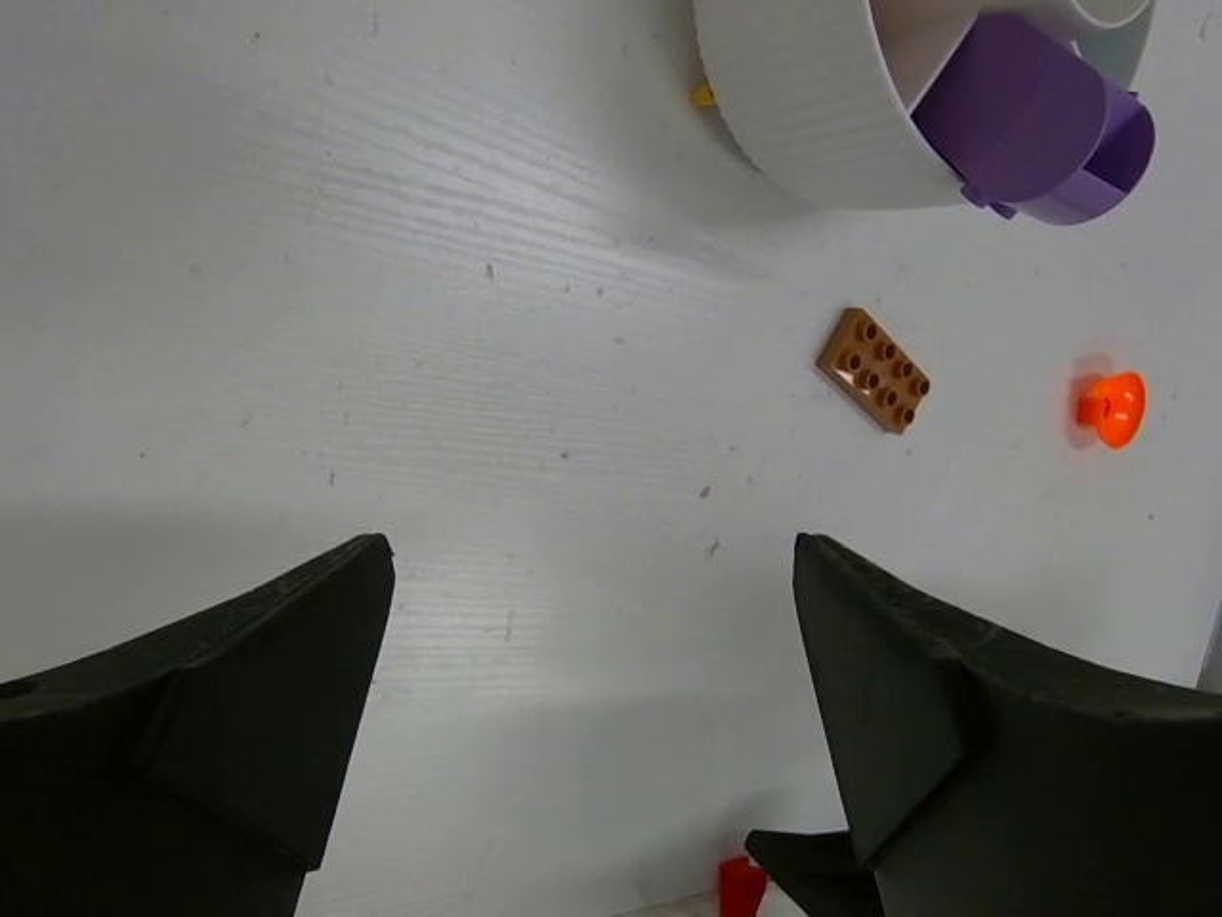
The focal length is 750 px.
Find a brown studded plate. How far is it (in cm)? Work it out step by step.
Position in the image: (863, 358)
Endpoints: (849, 397), (898, 346)
Size in pixels = √((898 - 849)² + (397 - 346)²) = 71 px
Real size ≈ 3.4 cm
Depth = focal length · real size / size in pixels = 750 · 3.4 / 71 = 35.9 cm
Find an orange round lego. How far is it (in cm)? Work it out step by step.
Position in the image: (1114, 405)
Endpoints: (1096, 432), (1140, 376)
Size in pixels = √((1140 - 1096)² + (432 - 376)²) = 71 px
Real size ≈ 4.5 cm
Depth = focal length · real size / size in pixels = 750 · 4.5 / 71 = 47.5 cm
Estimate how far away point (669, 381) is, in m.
0.30
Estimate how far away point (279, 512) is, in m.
0.24
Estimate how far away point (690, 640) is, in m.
0.34
